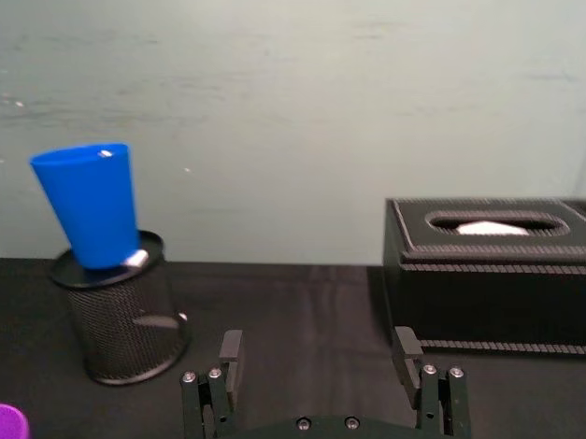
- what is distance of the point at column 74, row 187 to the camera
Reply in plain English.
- The point at column 74, row 187 appears at a camera distance of 23.2 cm.
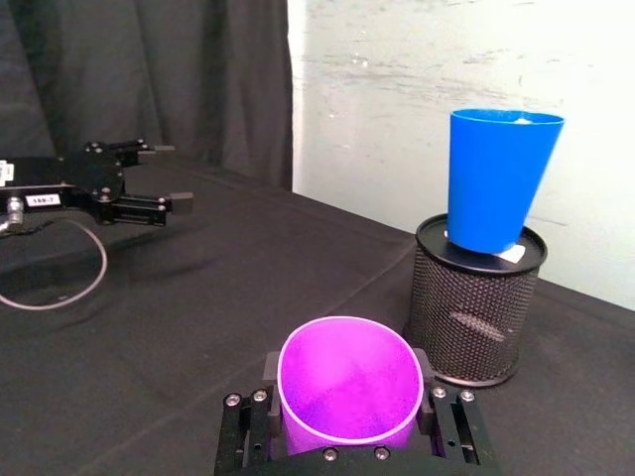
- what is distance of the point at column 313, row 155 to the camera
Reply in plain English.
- The point at column 313, row 155 appears at a camera distance of 98.5 cm.
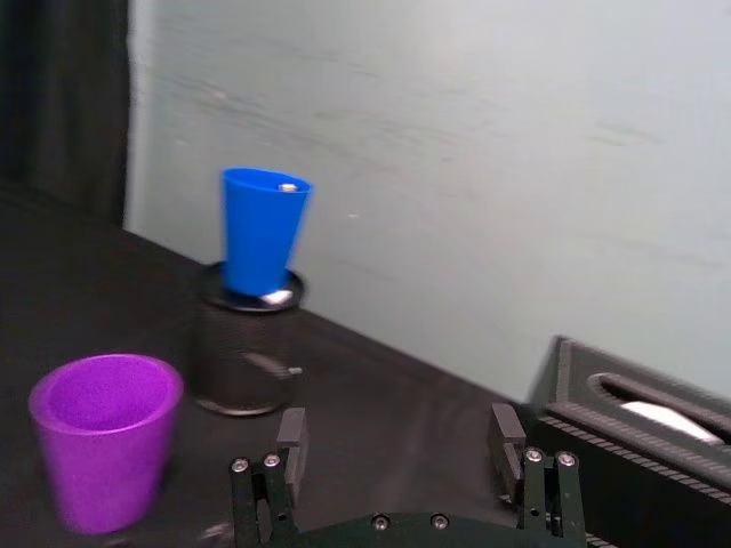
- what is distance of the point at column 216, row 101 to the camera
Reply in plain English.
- The point at column 216, row 101 appears at a camera distance of 85.9 cm.
